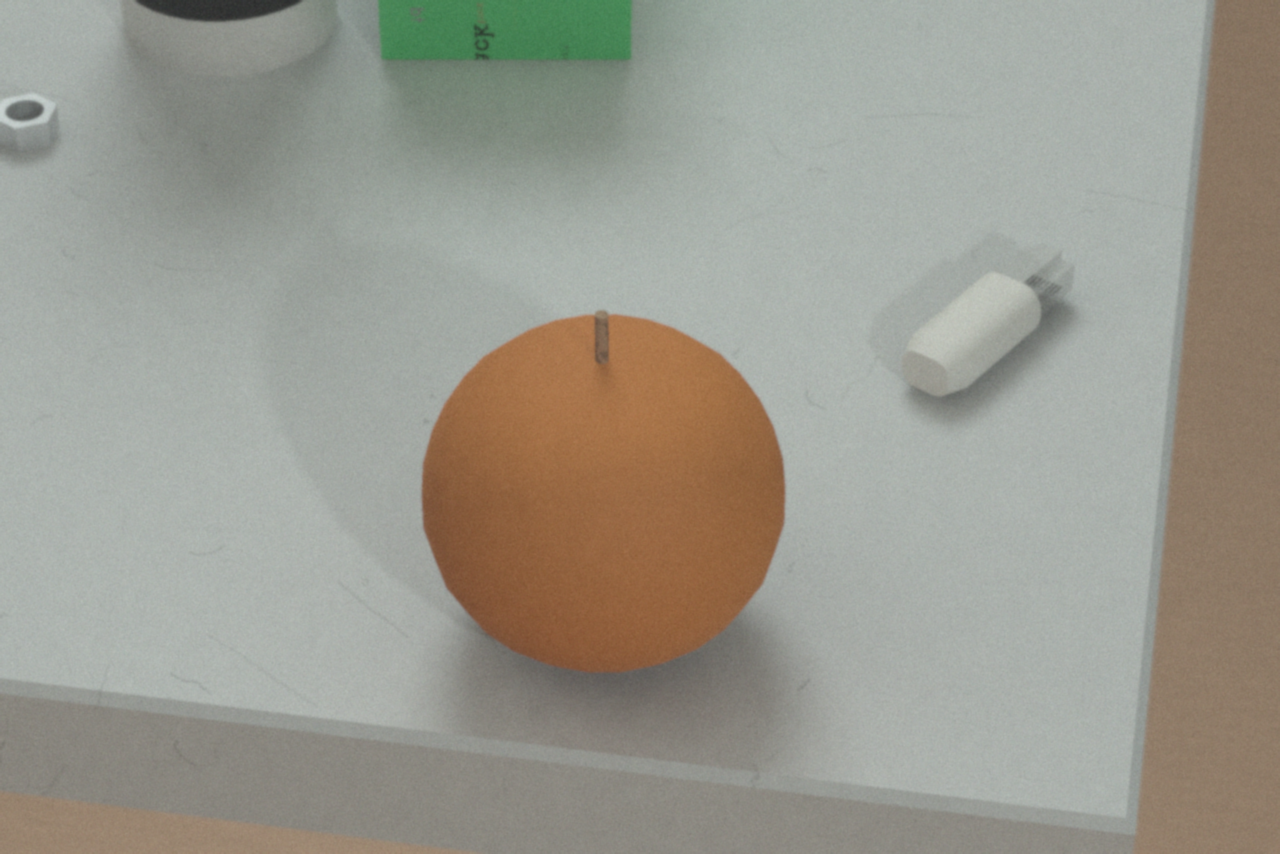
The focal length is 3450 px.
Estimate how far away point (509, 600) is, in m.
0.616
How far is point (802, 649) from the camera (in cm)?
65.0
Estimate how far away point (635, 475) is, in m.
0.605
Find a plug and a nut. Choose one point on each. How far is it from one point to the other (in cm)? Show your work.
Plug: pixel (986, 321), depth ~ 71.1 cm
Nut: pixel (28, 122), depth ~ 77.8 cm
Offset in the image plane ~ 21.4 cm
Depth offset = 77.8 - 71.1 = 6.7 cm
Distance = sqrt(offset in the image plane**2 + depth offset**2) = sqrt(21.4**2 + 6.7**2) = 22.4 cm
